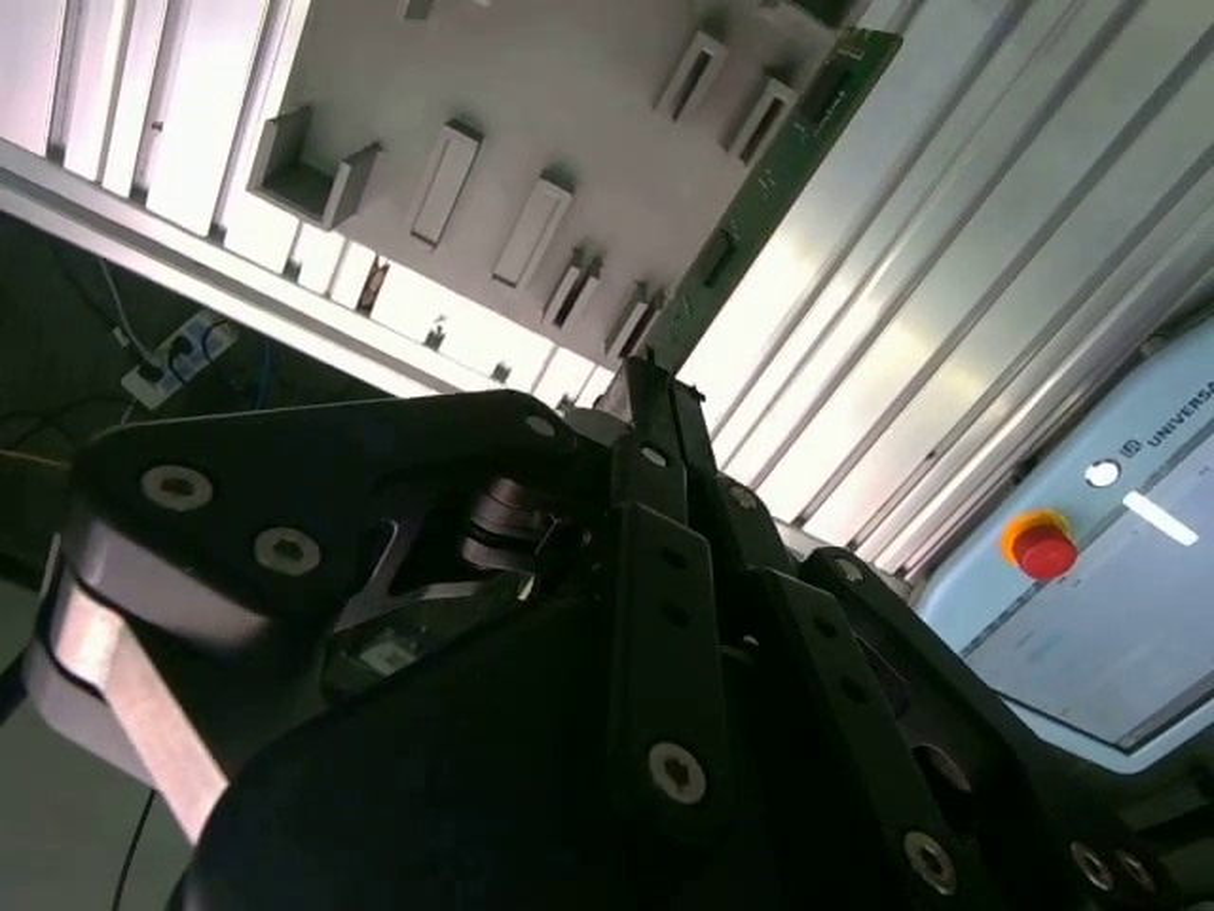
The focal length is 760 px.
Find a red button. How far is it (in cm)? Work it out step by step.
Pixel: (1046, 549)
Edges: (1024, 531), (1064, 572)
Apparent size = √((1064 - 1024)² + (572 - 531)²) = 57 px
Real size ≈ 2.9 cm
Distance from the camera = focal length × real size / apparent size = 760 × 2.9 / 57 = 38.7 cm
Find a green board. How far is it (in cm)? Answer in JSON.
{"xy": [769, 200], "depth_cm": 16.2}
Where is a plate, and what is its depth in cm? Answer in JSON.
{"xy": [552, 95], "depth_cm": 33.2}
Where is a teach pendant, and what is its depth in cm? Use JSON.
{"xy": [1118, 591], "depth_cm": 43.3}
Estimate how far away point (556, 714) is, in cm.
7.3
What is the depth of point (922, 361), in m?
0.40
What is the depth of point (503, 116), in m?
0.34
